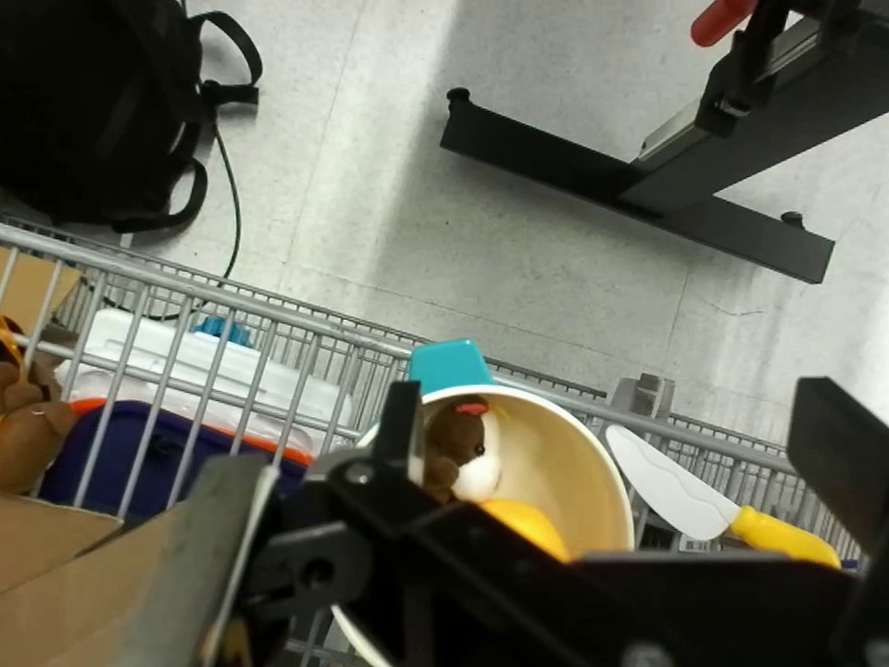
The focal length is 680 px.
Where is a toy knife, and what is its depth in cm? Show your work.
Pixel: (688, 503)
Opposite edges: (699, 539), (724, 496)
Span in the image = √((724 − 699)² + (539 − 496)²) = 50 px
Physical span ≈ 2.4 cm
Depth = focal length × physical span / span in the image = 680 × 2.4 / 50 = 32.6 cm
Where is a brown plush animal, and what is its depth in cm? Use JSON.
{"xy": [454, 443], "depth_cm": 28.4}
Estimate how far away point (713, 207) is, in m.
1.001
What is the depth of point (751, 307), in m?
1.096
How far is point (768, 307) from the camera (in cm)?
109.9
